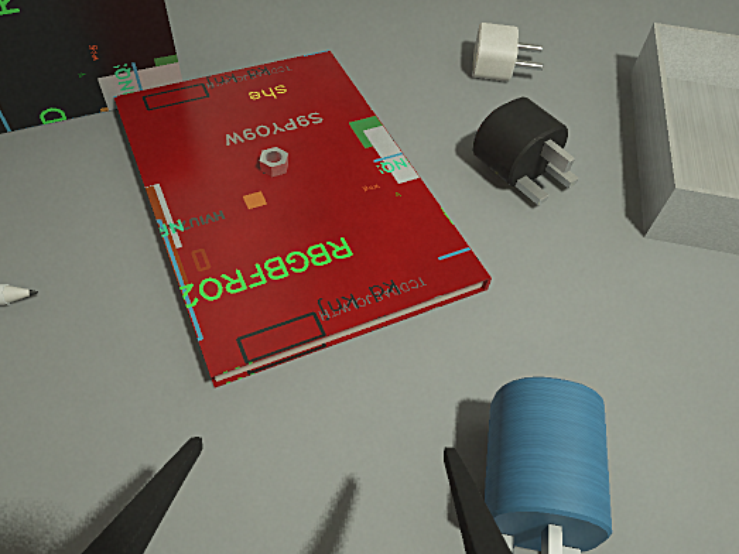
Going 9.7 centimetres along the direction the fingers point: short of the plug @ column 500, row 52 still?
yep
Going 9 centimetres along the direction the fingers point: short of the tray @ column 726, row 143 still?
yep
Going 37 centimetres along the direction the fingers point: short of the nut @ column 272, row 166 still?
nope
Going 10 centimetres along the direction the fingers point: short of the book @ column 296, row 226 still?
yep
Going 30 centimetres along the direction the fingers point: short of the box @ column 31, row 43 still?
nope
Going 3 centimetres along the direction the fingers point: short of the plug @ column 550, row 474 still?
nope
